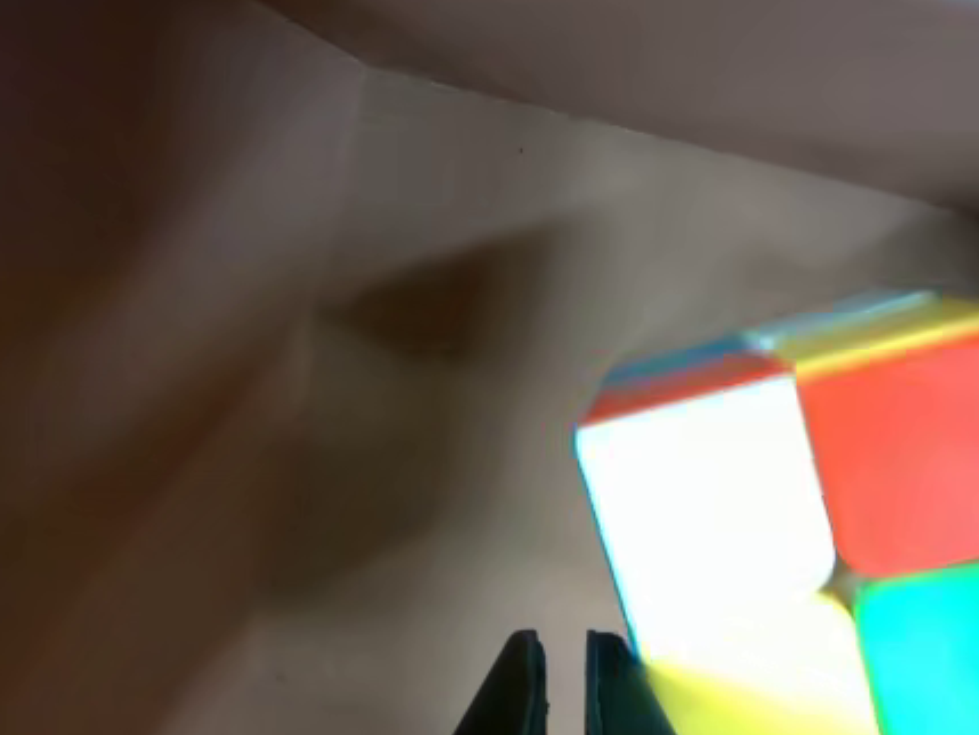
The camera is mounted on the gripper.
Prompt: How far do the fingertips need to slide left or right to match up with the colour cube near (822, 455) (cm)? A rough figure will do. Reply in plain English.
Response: 3 cm right to line up with the colour cube near (822, 455).

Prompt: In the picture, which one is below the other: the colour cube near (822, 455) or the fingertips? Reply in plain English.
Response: The fingertips appear below the colour cube near (822, 455) in the picture.

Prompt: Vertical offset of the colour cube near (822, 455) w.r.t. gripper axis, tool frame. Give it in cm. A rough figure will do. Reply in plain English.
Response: Moving 3 cm up aligns it.

